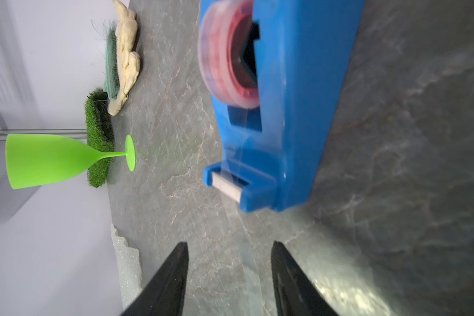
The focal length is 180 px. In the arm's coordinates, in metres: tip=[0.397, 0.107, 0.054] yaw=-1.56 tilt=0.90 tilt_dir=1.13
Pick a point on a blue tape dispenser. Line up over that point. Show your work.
Blue tape dispenser: at (288, 107)
Going straight down, the gripper lands at: (275, 226)
Gap right in the image: about 0.028 m
Gap up in the image: about 0.070 m
Image right, in the arm's axes = (cos(yaw), sin(yaw)) = (cos(-1.56), sin(-1.56)) = (0.011, -1.000)
Image up, in the arm's axes = (-sin(yaw), cos(yaw)) = (1.000, 0.011)
Move = gap right * image right + gap up * image up = 0.028 * (0.011, -1.000) + 0.070 * (1.000, 0.011) = (0.070, -0.027) m
Goal = tip + move = (0.397, 0.107) + (0.070, -0.027) = (0.467, 0.080) m
Length of the move = sqrt(0.070^2 + (-0.027)^2) = 0.075 m
Lined up already (within 0.02 m)? 0.075 >= 0.02, so no
